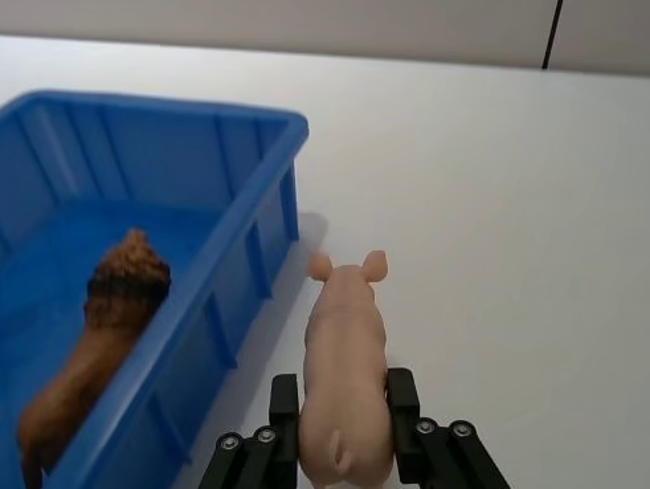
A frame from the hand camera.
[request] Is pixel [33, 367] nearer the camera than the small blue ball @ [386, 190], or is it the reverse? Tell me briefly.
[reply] I don't see a small blue ball.
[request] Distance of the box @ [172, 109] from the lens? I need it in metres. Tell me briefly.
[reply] The box @ [172, 109] appears at a camera distance of 0.292 meters.
